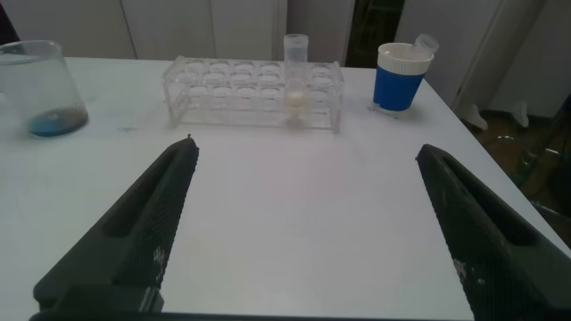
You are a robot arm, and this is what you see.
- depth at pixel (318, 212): 0.30 metres
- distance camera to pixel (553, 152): 1.48 metres
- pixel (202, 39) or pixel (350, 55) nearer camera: pixel (202, 39)
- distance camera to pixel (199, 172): 0.34 metres
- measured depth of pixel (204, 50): 1.35 metres
